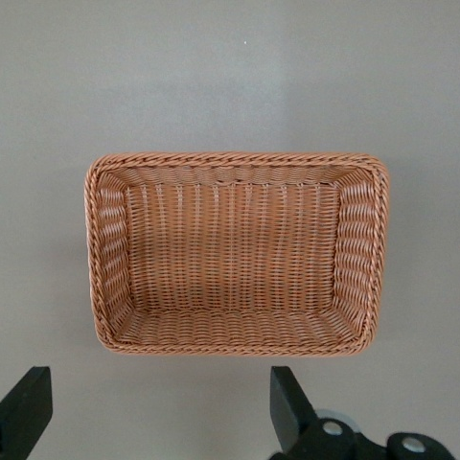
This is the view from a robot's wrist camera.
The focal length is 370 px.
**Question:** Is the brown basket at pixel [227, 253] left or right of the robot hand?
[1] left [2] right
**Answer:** [2] right

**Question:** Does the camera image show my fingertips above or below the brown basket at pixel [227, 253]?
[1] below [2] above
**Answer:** [1] below

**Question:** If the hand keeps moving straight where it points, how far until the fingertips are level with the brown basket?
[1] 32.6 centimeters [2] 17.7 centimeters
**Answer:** [1] 32.6 centimeters

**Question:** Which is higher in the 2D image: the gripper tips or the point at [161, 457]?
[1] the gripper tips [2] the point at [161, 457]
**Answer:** [1] the gripper tips

